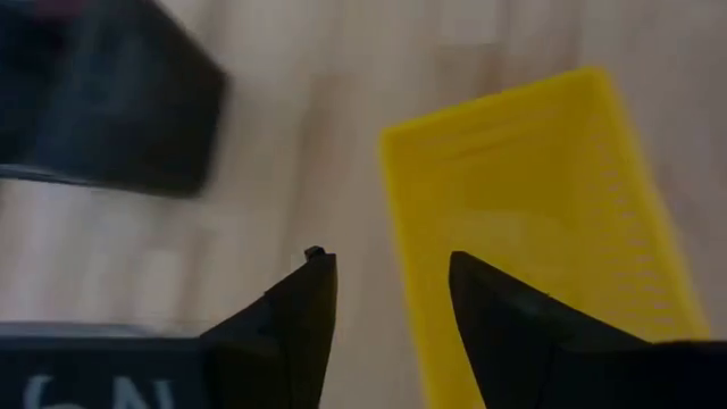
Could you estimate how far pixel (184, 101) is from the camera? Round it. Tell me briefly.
Depth: 27cm.
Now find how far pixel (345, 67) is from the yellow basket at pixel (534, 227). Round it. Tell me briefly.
19cm
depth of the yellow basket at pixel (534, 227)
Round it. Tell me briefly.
24cm.
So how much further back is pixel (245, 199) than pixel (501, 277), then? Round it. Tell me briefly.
22cm behind.
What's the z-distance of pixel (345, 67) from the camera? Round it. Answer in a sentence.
It's roughly 30cm from the lens.
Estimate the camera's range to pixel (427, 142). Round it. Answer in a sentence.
It's 23cm away.
